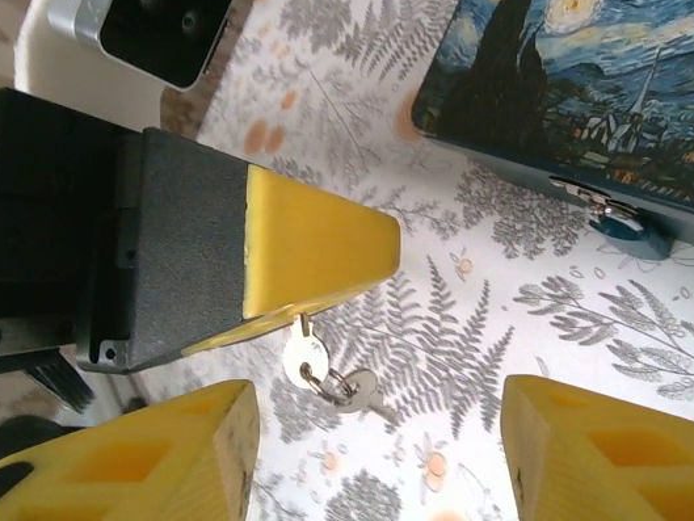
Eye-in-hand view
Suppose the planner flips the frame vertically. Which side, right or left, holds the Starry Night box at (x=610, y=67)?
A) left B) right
B) right

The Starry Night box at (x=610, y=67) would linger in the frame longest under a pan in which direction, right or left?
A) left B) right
B) right

